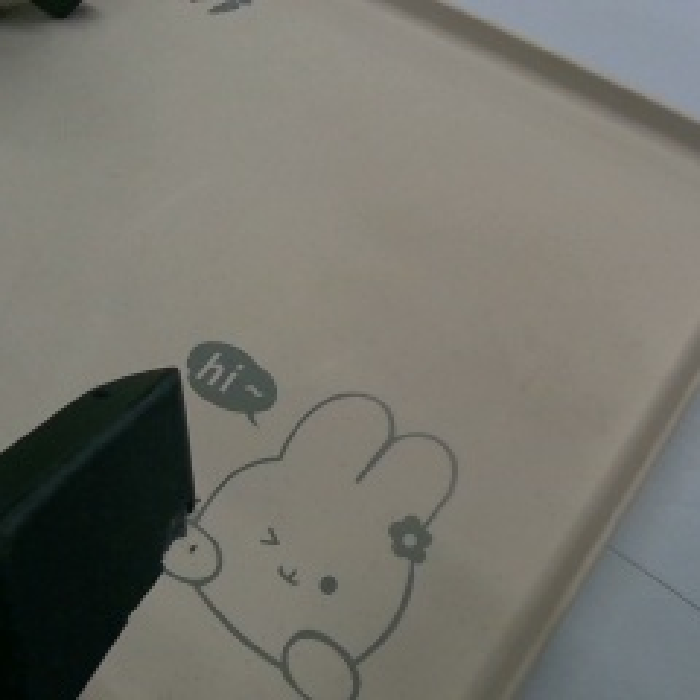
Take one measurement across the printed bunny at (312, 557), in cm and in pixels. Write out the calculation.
Actual span ≈ 6.9 cm
Opposite edges: (248, 650), (399, 432)
Span in the image = √((399 - 248)² + (650 - 432)²) = 265 px
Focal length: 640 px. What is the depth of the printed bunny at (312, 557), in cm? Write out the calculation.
Depth = focal length × actual span / span in the image = 640 × 6.9 / 265 = 16.7 cm
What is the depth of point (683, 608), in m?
0.169
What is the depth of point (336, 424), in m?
0.189
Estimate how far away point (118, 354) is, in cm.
19.7
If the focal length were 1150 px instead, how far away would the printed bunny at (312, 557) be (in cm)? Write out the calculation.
Depth = focal length × actual span / span in the image = 1150 × 6.9 / 265 = 29.9 cm
